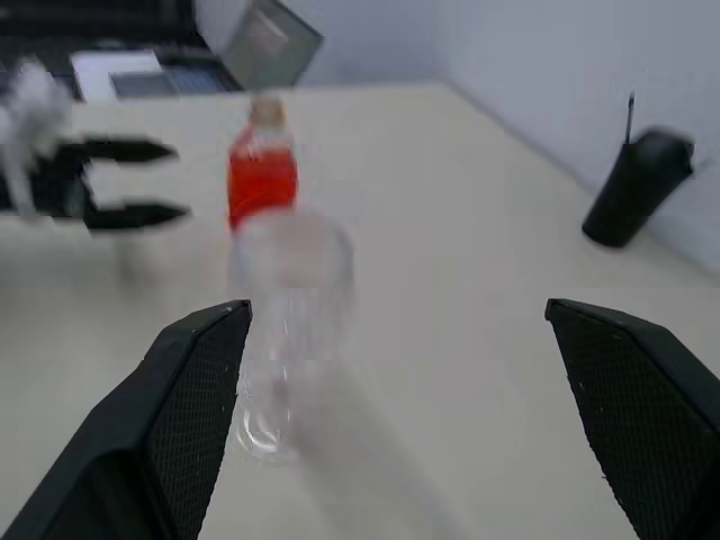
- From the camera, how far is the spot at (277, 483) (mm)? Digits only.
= 299
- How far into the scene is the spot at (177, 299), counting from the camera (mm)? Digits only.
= 393
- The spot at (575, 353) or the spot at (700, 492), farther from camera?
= spot at (575, 353)
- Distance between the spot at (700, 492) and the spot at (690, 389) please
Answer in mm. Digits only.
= 14
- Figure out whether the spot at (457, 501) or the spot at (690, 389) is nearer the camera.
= spot at (690, 389)
